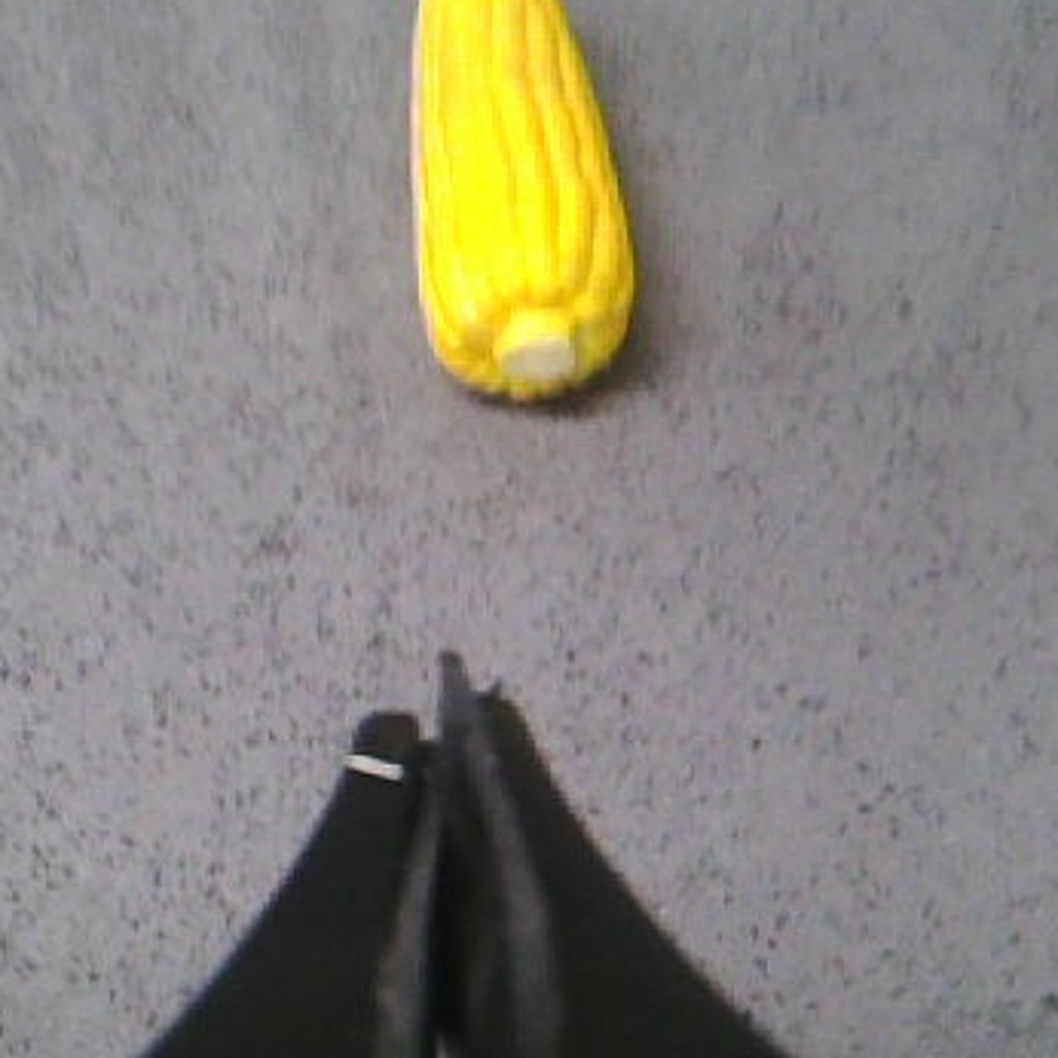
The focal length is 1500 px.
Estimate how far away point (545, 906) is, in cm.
8.3
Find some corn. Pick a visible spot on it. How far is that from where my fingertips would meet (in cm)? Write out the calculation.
Where the fingertips would meet: at (457, 824), depth ≈ 11.7 cm
Corn: at (521, 209), depth ≈ 34.5 cm
Ahead = object depth − fingertip depth = 34.5 − 11.7 = 22.8 cm
Right of the fingertips ≈ 2.1 cm
Down from the fingertips ≈ -7.8 cm
Total distance = √(ahead² + right² + down²) = √(22.8² + 2.1² + (-7.8)²) = 24.2 cm
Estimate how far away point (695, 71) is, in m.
0.45
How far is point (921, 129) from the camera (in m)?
0.42
